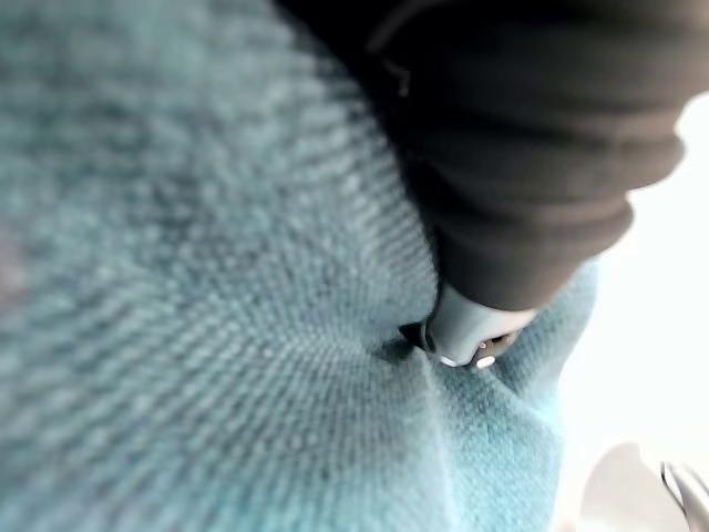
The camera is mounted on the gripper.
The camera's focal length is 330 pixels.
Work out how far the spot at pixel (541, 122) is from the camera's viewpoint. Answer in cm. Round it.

6

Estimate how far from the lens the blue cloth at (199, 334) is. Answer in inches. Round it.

2

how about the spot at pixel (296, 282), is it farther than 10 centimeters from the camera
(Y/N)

N.

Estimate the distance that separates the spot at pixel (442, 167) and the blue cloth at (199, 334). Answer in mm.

53

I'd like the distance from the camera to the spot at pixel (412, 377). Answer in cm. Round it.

9

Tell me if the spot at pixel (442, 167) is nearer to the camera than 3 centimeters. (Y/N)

N.

